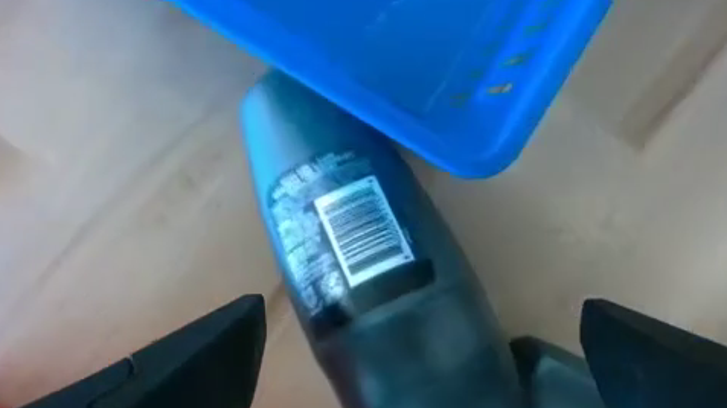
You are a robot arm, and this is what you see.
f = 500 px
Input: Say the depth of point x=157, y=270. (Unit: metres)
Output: 0.149 m
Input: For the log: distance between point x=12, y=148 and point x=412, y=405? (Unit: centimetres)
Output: 13.4 cm
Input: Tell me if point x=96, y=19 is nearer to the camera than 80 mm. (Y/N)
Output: N
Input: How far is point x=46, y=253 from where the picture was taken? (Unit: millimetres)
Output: 149 mm
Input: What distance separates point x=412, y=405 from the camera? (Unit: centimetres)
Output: 10.8 cm
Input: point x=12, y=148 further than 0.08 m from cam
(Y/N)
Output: Y
